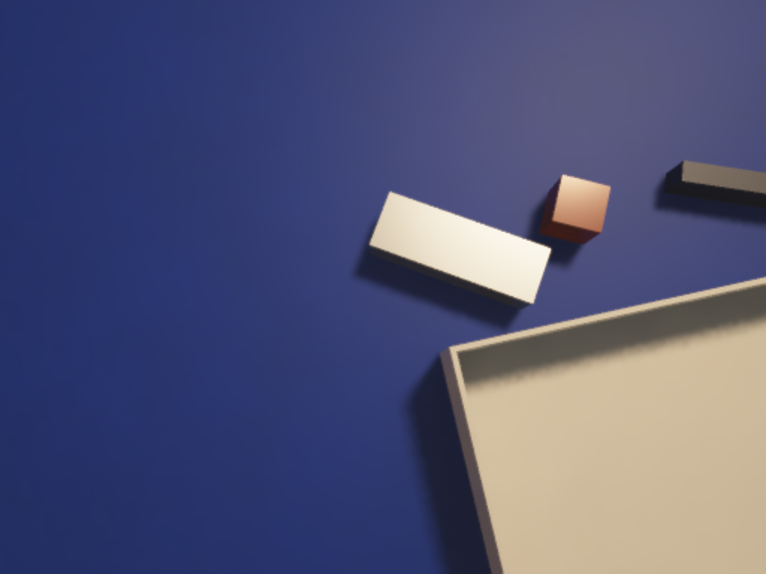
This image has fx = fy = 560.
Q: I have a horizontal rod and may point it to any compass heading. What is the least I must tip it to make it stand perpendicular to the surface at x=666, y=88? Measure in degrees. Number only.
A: 90
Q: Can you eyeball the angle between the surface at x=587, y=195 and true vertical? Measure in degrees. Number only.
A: 90
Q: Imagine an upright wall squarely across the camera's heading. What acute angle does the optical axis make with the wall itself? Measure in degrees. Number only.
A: 10
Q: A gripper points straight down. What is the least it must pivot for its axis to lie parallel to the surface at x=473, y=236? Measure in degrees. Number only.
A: 90
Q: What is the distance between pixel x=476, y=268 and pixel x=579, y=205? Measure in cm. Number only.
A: 5.6
